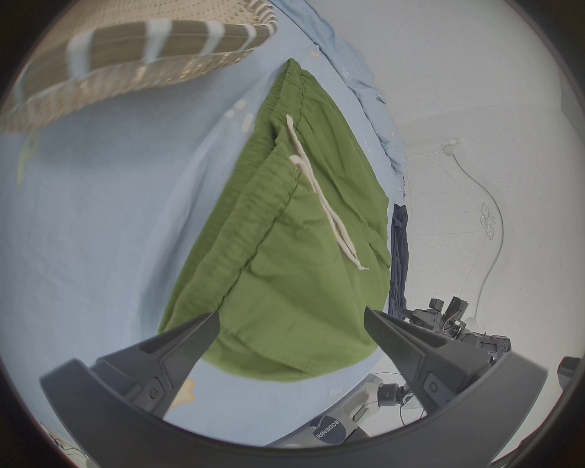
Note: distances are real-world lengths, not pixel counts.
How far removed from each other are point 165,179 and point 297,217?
0.100m

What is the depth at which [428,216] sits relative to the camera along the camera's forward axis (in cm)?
82.6

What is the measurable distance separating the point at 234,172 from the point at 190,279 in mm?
86

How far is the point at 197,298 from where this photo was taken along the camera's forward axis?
8.6 cm

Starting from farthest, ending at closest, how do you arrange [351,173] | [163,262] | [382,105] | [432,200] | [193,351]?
[432,200], [382,105], [351,173], [163,262], [193,351]

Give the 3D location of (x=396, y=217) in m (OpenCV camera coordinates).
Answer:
(0.435, -0.071, 0.582)

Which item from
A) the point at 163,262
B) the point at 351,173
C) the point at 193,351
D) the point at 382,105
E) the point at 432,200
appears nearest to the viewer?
the point at 193,351

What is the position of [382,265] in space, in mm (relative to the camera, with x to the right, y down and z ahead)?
(230, 80, 363)

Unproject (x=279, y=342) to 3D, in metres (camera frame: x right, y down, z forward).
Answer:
(-0.010, 0.096, 0.122)

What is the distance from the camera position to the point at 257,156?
11.9 centimetres

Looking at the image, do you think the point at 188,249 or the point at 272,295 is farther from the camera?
the point at 272,295

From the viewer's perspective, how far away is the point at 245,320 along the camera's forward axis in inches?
4.20

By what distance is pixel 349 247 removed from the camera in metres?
0.219

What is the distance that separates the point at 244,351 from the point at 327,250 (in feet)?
0.362

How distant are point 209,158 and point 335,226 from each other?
16.2 cm

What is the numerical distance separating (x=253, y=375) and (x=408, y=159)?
1.562 meters

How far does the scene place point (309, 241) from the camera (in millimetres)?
125

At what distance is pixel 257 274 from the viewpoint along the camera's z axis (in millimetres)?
112

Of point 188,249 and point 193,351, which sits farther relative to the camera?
point 188,249

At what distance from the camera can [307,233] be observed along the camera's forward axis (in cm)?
12.4

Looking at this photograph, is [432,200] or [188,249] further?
[432,200]

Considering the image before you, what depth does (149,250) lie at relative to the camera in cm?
7.9

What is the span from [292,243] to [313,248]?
19mm
